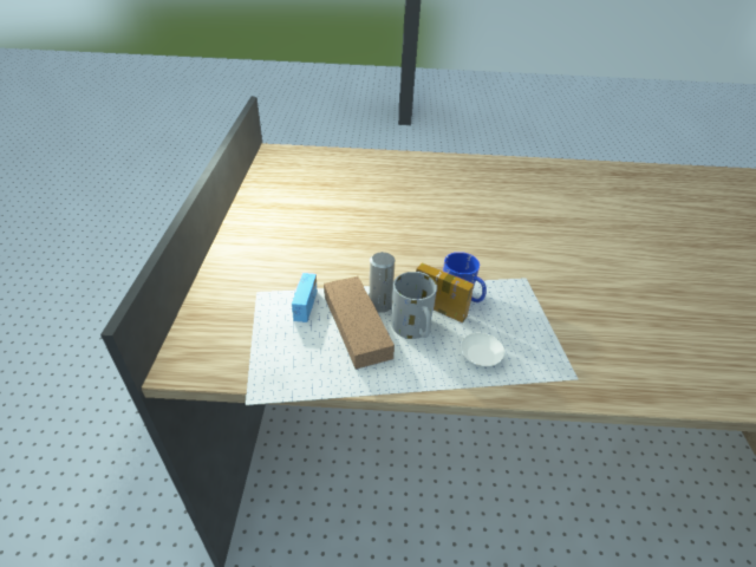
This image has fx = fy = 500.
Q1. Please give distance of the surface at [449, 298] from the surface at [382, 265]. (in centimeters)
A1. 16.7

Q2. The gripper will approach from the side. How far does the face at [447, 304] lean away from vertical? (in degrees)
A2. 0

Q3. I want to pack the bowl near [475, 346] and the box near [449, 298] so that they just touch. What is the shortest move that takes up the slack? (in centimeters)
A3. 5.2

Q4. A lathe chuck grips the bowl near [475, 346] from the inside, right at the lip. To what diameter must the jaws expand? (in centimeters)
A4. 8.5

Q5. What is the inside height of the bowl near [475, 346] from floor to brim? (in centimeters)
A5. 1.8

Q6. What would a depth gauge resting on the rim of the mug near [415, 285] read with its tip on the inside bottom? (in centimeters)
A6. 10.7

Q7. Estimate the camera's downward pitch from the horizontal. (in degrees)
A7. 41

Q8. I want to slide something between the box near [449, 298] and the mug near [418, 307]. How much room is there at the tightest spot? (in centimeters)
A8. 2.4

